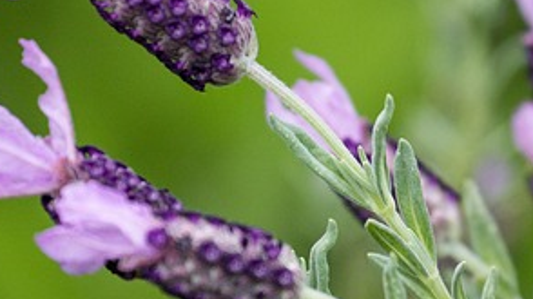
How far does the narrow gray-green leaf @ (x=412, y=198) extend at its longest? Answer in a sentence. Along its longest axis, the narrow gray-green leaf @ (x=412, y=198) measures 1.5 centimeters.
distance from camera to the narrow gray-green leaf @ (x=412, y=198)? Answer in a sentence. The camera sees the narrow gray-green leaf @ (x=412, y=198) at a depth of 25.3 centimeters.
